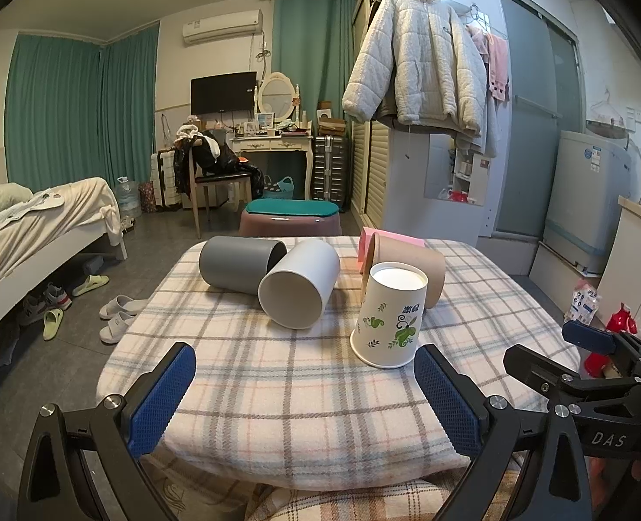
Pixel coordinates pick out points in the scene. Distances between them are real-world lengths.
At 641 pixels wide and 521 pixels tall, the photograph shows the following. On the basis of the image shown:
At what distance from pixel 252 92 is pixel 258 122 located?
369 mm

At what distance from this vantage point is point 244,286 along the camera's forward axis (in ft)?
1.03

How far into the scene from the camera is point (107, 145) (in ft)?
8.08

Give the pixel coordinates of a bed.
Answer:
(32, 233)

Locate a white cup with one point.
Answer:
[299,289]

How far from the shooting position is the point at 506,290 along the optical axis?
1.190 ft

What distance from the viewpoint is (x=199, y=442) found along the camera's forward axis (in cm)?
15.3

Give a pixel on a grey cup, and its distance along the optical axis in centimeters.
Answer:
(238, 266), 30.7 centimeters

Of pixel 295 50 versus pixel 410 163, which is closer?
pixel 410 163

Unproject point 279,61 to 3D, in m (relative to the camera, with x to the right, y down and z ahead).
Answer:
(-0.387, -2.056, 2.172)

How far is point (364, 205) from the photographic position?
2.11m

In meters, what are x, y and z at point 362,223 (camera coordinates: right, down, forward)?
(0.319, -0.280, 2.004)

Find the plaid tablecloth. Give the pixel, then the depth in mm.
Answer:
(297, 389), 209 mm

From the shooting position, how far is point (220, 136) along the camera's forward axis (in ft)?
7.96

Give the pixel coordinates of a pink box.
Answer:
(390, 237)

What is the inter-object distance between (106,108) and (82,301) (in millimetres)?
2954

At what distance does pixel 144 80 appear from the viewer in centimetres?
216.0

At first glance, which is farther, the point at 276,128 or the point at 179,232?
the point at 276,128

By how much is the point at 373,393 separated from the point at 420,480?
0.317ft

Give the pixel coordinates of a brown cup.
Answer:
(430, 270)

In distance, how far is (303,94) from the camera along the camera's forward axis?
2329 millimetres

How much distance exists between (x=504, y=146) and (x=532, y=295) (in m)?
0.94
